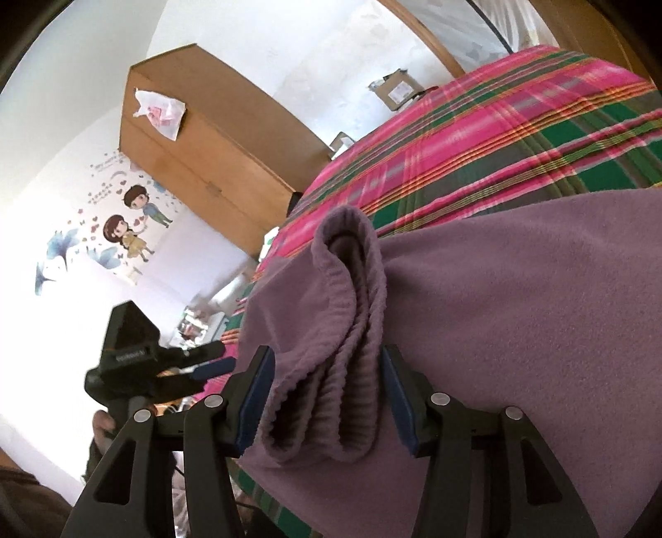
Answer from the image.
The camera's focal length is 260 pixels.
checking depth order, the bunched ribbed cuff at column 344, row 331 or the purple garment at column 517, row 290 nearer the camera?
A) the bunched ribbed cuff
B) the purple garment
B
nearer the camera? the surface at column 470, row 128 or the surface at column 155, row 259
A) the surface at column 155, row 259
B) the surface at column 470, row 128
B
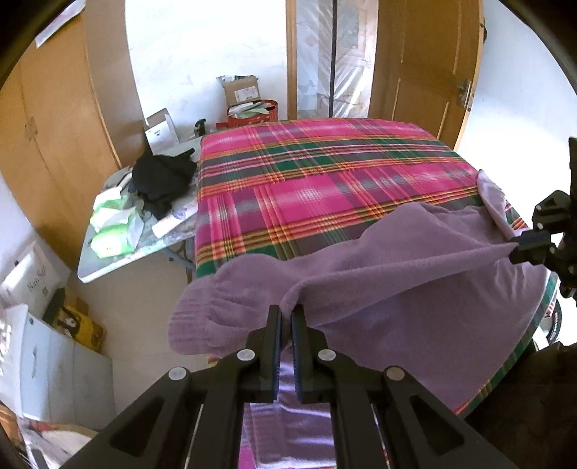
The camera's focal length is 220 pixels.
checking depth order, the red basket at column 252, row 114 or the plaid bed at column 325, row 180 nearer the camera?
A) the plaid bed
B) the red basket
A
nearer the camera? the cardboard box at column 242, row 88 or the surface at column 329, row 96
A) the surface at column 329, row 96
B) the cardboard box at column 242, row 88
B
